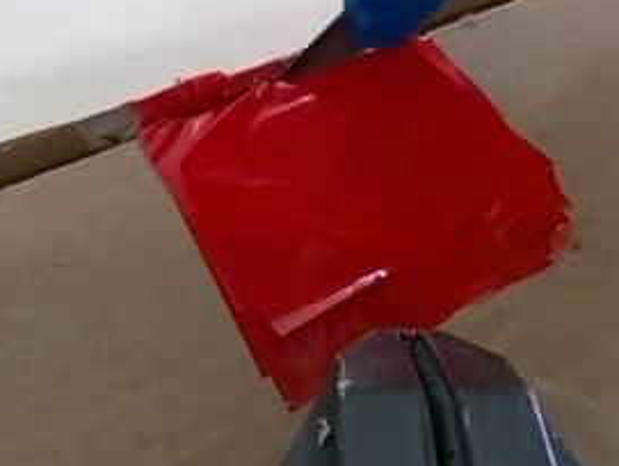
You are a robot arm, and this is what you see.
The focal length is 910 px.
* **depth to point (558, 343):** 4.3 in
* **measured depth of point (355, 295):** 4.4 in
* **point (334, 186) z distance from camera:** 4.8 in
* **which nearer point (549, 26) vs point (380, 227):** point (380, 227)
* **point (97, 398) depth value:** 4.1 in
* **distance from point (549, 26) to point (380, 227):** 2.0 in
